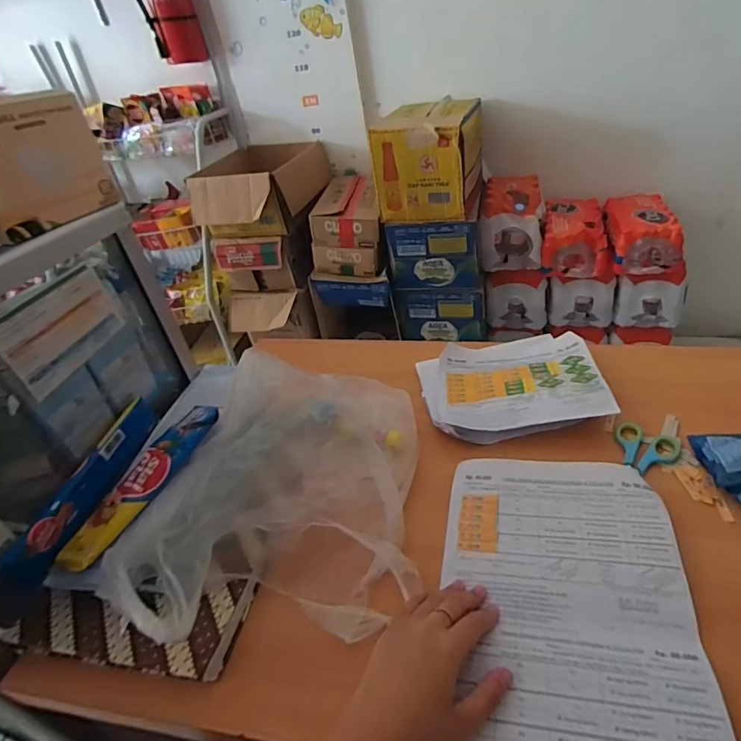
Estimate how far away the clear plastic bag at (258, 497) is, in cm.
46.6
